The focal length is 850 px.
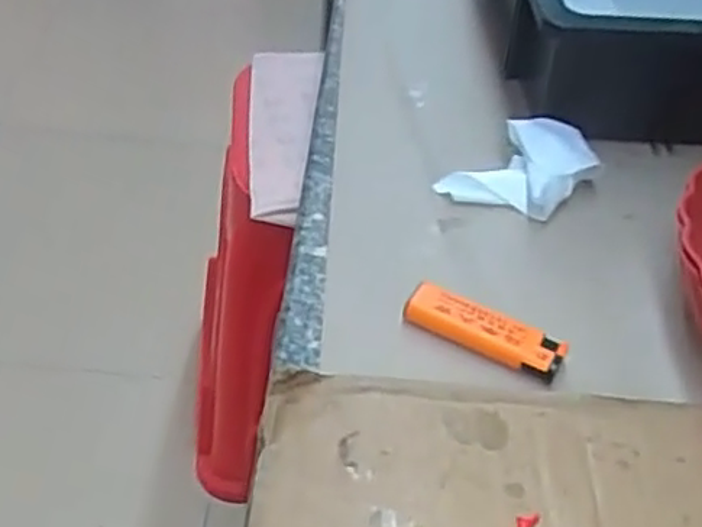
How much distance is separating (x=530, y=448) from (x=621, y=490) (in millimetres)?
42

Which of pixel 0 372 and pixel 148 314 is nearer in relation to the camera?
pixel 0 372

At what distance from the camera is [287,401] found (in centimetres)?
38.0

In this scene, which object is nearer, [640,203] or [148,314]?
[640,203]

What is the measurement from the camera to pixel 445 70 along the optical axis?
116.5cm

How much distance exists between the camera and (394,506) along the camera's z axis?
0.350 meters

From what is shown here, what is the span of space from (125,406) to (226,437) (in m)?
0.245

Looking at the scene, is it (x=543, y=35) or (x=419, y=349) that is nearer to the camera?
(x=419, y=349)

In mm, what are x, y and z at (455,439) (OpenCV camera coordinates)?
(46, 78, 377)

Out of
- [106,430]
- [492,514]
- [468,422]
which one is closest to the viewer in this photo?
[492,514]

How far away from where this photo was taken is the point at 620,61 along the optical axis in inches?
21.48

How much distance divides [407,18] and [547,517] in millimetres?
850

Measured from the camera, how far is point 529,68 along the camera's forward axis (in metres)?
0.582

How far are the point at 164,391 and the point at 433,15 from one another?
0.703 m

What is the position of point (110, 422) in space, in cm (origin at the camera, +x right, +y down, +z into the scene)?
(-38.6, 25.5, 136.1)

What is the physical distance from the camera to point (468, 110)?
46.31 inches

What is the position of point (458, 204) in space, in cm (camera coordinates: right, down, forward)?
(6.5, -3.5, 51.6)

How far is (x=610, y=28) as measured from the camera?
50.5 cm

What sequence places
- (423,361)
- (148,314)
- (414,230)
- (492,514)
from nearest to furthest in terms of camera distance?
(492,514) → (423,361) → (414,230) → (148,314)

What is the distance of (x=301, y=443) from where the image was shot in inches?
14.49

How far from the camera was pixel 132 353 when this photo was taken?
2108mm

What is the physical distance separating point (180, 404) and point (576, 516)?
1.026 metres
